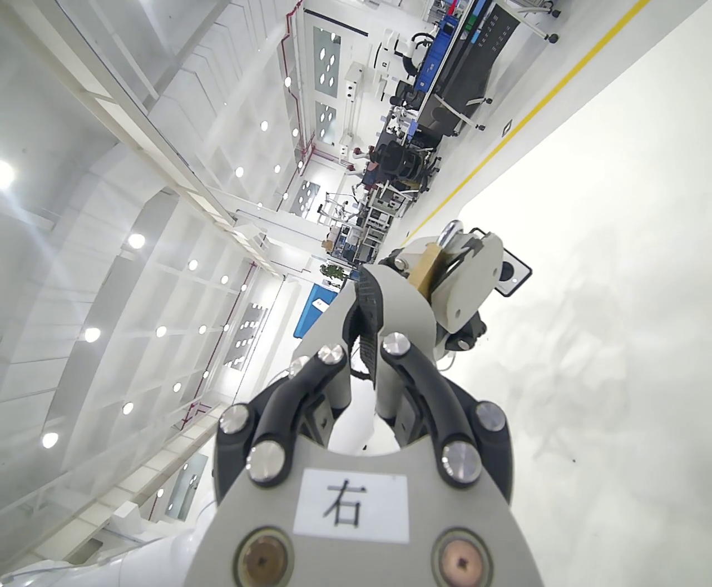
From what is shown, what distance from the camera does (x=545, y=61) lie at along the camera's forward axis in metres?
2.047

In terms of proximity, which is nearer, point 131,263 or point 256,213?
point 131,263

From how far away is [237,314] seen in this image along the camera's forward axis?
642.3 centimetres

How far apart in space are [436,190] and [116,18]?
13.775 ft

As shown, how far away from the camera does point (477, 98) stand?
3.089 metres

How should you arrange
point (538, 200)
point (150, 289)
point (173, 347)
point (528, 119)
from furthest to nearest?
point (173, 347), point (150, 289), point (528, 119), point (538, 200)

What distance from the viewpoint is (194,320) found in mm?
5315

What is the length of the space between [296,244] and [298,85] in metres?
3.488

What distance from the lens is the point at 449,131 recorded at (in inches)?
154.86

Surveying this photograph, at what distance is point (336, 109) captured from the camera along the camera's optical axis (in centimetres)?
617.5

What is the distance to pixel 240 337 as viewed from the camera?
21.074 ft

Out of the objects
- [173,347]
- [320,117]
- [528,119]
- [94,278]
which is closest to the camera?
[528,119]

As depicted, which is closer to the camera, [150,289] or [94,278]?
[94,278]

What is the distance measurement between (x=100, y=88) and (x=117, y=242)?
5.290 feet

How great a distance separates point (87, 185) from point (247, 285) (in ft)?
14.026

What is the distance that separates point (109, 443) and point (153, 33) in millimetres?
5604

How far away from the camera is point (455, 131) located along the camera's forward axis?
396.0 centimetres

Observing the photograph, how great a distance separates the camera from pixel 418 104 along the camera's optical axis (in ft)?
12.879

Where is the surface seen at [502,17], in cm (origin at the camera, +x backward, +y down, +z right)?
(-209.8, -217.3, 112.4)

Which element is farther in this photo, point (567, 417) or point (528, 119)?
point (528, 119)

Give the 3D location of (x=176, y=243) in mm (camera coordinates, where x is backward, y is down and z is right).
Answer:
(-4080, -538, -3065)

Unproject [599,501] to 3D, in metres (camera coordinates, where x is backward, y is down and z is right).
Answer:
(-0.195, 0.183, 0.187)

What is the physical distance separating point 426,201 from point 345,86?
140.72 inches
